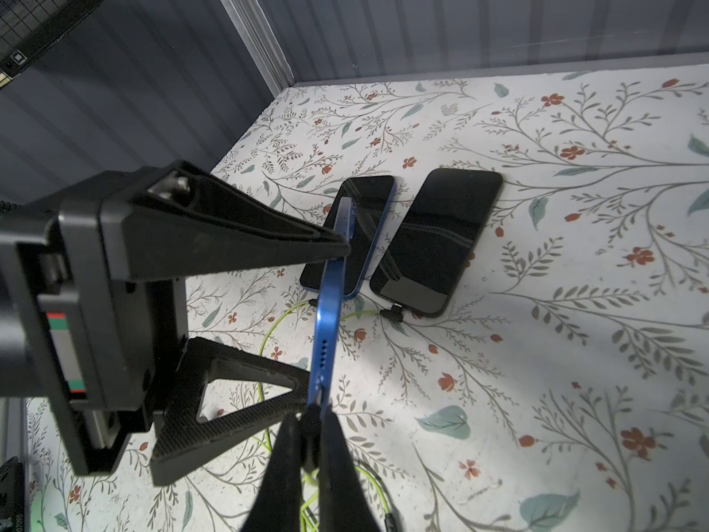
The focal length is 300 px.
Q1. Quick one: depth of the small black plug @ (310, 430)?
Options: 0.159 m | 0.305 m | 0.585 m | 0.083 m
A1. 0.083 m

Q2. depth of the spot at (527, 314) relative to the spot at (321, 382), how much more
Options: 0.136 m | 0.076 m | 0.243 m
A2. 0.136 m

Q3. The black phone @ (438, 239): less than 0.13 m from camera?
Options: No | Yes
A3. No

